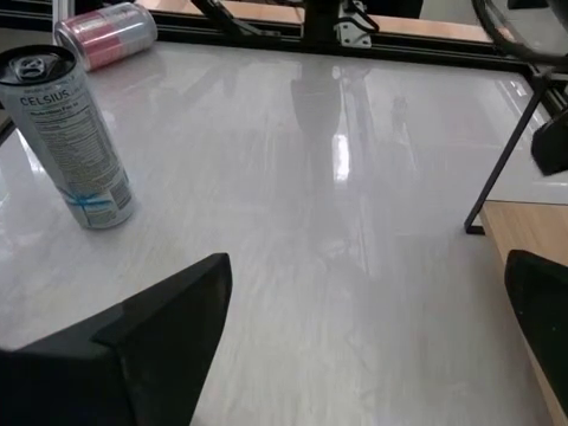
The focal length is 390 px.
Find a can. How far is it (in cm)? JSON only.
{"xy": [38, 76], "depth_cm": 26.1}
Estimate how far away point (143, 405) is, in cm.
6.6
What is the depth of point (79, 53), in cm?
50.6
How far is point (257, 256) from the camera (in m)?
0.374
